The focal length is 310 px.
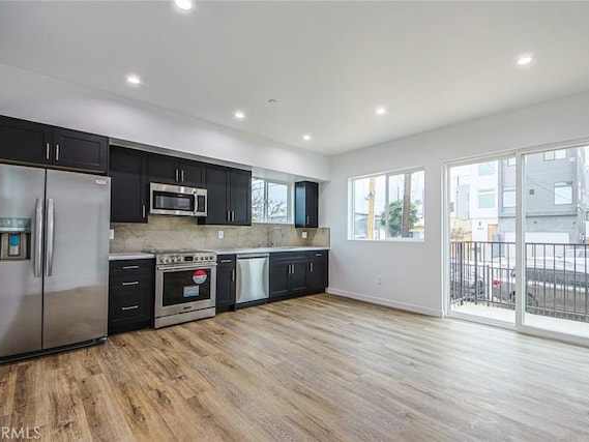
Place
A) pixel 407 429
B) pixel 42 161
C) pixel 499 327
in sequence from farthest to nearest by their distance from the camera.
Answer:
pixel 499 327
pixel 42 161
pixel 407 429

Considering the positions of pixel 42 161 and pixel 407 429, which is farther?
pixel 42 161

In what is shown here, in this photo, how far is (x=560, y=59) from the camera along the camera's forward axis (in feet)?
8.52

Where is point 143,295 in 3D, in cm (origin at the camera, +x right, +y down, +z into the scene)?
(-183, 90, 382)

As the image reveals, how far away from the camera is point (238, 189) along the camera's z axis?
16.7 ft

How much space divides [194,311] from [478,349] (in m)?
3.43

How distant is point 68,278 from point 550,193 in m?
5.36

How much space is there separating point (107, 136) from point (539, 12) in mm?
4077

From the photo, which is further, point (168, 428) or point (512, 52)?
point (512, 52)

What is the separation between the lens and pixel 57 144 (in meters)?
3.12

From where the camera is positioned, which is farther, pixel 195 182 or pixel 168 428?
pixel 195 182

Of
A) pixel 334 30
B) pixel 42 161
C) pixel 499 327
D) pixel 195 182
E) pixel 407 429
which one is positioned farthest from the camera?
pixel 195 182

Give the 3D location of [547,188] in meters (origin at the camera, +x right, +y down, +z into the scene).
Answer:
(3.03, -0.39, 3.58)

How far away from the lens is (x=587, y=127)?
10.4 feet

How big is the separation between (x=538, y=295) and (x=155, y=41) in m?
4.92

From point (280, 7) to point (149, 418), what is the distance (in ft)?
9.37

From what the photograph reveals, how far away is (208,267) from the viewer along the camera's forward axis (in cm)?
439

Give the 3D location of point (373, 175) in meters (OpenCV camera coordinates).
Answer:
(1.41, -0.81, 5.44)

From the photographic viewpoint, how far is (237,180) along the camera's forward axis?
508cm

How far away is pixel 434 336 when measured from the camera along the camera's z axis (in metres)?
3.51

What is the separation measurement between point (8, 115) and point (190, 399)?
312 centimetres

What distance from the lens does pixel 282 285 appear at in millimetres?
5345

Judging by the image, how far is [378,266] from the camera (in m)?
5.19
